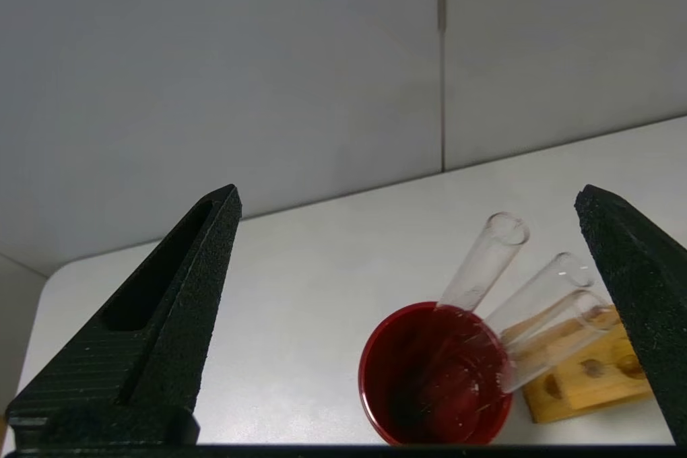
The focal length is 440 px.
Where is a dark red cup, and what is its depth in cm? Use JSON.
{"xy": [433, 359], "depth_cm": 27.1}
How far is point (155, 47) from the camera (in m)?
0.255
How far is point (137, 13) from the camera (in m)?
0.236
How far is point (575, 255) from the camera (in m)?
0.348
